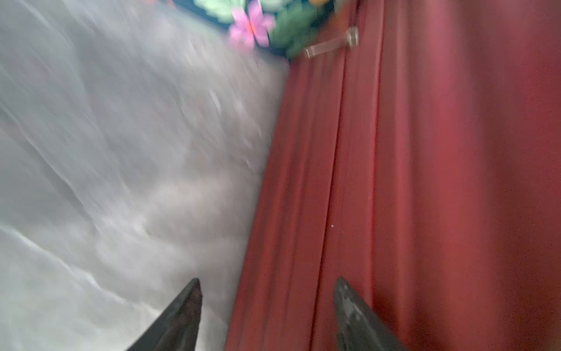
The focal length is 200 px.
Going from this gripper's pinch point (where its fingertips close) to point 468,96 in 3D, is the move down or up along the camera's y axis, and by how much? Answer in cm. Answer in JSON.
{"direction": "up", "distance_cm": 8.5}

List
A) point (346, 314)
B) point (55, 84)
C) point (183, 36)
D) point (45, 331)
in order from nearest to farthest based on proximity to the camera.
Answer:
point (346, 314) → point (45, 331) → point (55, 84) → point (183, 36)

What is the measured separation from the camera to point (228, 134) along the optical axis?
0.738 ft

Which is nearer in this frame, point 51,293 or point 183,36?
point 51,293

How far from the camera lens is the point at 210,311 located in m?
0.185

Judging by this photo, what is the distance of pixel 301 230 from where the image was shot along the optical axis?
0.509 feet

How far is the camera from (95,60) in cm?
16.2

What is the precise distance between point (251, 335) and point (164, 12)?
11.88 inches

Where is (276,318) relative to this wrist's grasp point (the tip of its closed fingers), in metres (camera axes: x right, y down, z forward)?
(0.006, 0.046, 0.051)

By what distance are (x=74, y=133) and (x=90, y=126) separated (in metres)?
0.011

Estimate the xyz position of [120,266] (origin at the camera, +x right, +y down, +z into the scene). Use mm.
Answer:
(-115, 64, 151)

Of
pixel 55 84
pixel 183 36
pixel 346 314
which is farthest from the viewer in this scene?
pixel 183 36

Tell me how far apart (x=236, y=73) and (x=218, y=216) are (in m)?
0.166

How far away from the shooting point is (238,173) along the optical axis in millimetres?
225

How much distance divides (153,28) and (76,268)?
8.21 inches

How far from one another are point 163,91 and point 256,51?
0.148 meters

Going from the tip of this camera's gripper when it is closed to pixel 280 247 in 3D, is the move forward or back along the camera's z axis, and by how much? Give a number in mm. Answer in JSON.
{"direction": "forward", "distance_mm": 72}

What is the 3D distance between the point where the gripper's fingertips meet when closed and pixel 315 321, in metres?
0.050

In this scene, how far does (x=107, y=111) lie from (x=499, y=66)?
0.245 meters

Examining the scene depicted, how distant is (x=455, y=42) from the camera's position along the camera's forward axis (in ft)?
0.322

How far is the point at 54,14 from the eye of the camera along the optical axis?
151 millimetres

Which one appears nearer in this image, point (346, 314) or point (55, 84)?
point (346, 314)

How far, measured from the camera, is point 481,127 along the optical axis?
3.27 inches

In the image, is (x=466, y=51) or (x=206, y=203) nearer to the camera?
(x=466, y=51)

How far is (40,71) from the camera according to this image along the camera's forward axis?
0.141 m

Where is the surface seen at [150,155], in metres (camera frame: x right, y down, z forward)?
(-0.107, -0.018, 0.175)

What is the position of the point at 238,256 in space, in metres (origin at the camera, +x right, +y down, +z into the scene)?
(-0.034, 0.078, 0.210)
